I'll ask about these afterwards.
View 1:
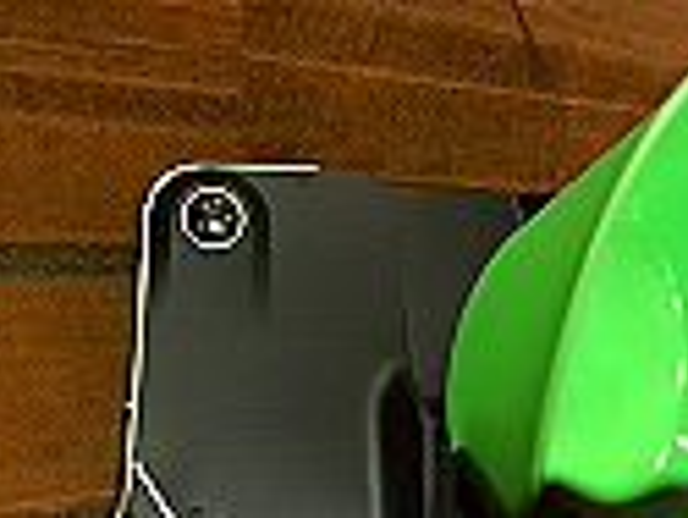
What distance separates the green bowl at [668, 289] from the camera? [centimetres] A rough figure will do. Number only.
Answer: 16
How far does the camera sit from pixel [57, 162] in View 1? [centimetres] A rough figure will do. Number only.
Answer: 70
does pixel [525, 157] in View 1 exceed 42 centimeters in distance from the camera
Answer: yes
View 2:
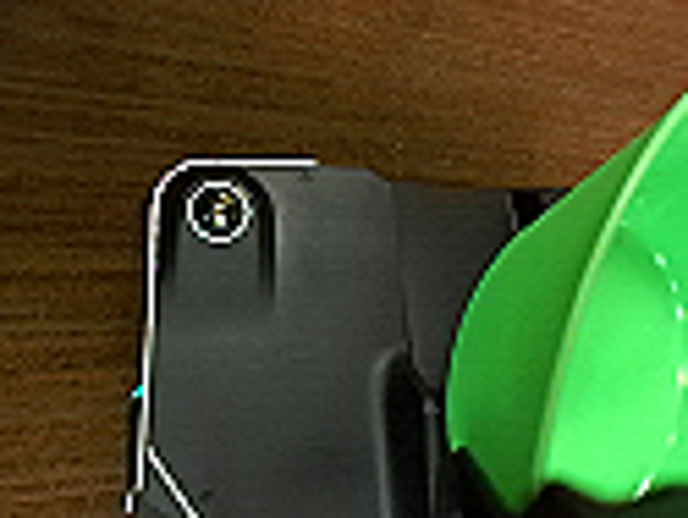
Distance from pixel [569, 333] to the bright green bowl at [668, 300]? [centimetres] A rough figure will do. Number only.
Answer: 10
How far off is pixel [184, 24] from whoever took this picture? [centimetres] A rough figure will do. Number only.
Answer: 70
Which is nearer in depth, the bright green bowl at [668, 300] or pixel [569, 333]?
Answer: pixel [569, 333]
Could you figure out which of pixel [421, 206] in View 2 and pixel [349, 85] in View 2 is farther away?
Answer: pixel [349, 85] in View 2
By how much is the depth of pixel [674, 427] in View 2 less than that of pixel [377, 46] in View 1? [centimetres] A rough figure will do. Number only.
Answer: 69
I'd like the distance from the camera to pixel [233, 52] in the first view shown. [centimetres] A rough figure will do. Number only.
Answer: 79
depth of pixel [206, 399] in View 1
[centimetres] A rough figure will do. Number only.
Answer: 41
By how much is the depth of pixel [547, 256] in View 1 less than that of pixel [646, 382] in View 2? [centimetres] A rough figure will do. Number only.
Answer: 5
